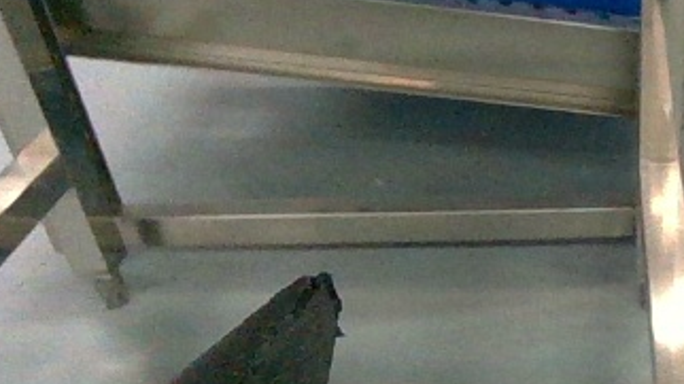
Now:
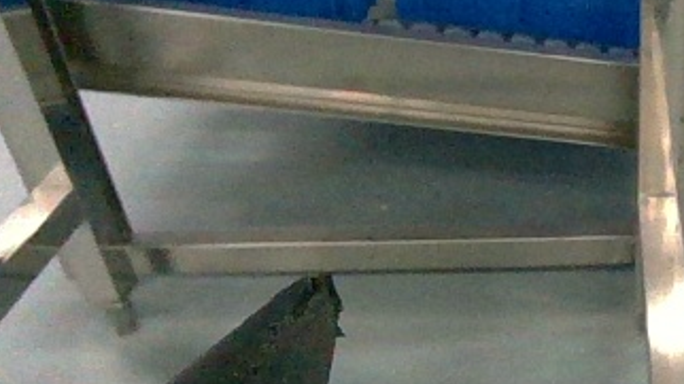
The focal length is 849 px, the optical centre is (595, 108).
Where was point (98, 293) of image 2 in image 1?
[86, 265]
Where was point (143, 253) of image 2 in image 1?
[133, 225]
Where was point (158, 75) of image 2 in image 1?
[148, 40]
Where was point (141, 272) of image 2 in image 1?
[130, 244]
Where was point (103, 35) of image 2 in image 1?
out of view
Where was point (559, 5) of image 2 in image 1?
out of view
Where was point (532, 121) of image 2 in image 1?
[531, 91]
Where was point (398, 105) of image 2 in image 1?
[394, 73]
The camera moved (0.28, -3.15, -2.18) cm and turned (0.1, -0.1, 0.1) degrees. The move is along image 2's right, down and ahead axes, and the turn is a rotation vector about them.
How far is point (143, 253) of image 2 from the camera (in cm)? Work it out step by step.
In image 1: (133, 225)
Lens distortion: small
Without the rotation = (133, 225) rotated by (-0.1, 0.1, -0.1) degrees = (135, 227)
Shift in y = 227 - 253 = -26 px
Pixels from centre = 227 - 108 = 119 px
Depth = (focal length * move down - pixels from centre * move ahead) / shift = (849 * (-3.15) - 119 * (-2.18)) / (-26) = (-2674.35 - (-259.42)) / (-26) = -2414.93 / (-26) = 92.9 cm
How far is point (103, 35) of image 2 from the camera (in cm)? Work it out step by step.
In image 1: out of view, so can't triangulate
Estimated depth ~ 84.5 cm
